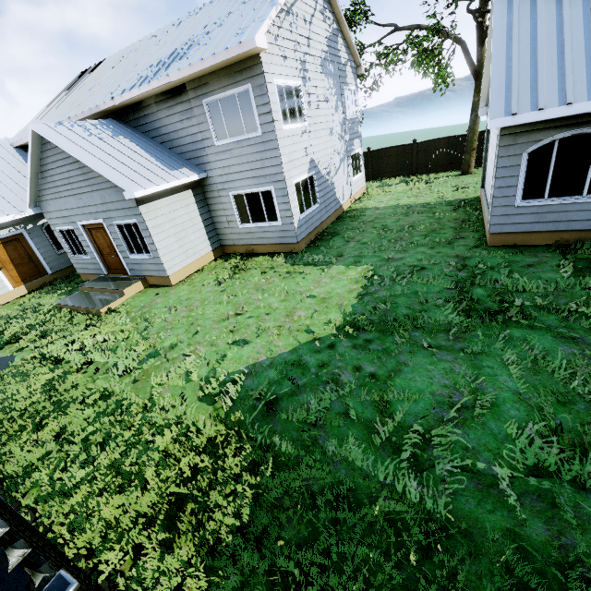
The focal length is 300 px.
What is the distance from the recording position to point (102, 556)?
12.1 feet

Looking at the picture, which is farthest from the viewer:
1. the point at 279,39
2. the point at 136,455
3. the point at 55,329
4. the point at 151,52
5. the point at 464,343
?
the point at 151,52

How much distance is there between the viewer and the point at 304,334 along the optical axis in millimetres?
6664

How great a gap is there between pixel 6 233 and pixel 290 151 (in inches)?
506

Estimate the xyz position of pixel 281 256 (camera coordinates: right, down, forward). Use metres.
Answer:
(-0.55, -1.51, 11.38)

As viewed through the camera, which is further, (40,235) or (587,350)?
(40,235)

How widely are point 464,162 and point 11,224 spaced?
23181mm

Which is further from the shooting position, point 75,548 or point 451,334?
point 451,334

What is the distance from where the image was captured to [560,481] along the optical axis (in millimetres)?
3486

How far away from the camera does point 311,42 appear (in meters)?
11.2

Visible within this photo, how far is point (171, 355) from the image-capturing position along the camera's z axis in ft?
23.4

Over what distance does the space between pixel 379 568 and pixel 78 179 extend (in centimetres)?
1284

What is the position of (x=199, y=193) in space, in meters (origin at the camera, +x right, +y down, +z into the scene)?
(-3.78, -4.04, 11.70)

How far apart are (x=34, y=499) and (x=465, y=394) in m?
6.97

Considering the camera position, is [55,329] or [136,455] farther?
[55,329]

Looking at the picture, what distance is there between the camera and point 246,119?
9.63m

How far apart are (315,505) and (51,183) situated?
1351cm

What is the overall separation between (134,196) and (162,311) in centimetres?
357

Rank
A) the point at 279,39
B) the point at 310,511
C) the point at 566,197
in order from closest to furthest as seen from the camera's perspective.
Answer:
the point at 310,511 → the point at 566,197 → the point at 279,39

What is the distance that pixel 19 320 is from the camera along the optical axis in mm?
10688

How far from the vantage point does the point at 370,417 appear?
15.1ft

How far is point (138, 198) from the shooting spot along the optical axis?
948 centimetres

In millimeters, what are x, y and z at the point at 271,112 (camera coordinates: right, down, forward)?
(-728, -5665, 9133)
